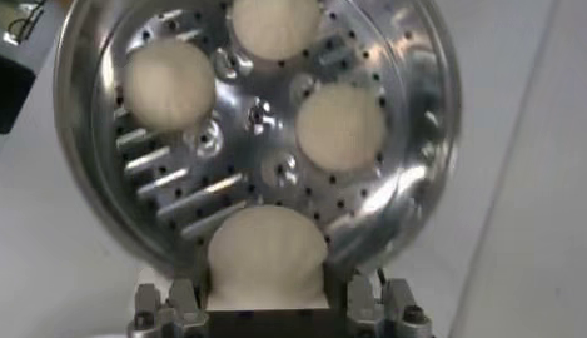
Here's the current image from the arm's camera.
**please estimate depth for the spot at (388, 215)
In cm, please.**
approximately 34.5 cm

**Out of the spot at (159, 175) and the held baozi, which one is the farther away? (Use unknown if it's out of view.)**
the spot at (159, 175)

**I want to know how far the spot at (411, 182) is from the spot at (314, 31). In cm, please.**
approximately 15.2 cm

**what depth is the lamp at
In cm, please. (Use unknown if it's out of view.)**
unknown

